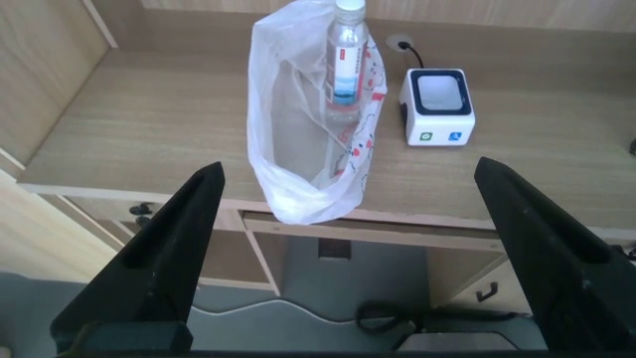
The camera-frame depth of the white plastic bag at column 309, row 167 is 19.5 inches.
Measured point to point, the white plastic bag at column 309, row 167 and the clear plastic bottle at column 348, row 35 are 7.5 inches apart.
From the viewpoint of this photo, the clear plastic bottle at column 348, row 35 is 16.3 inches away.
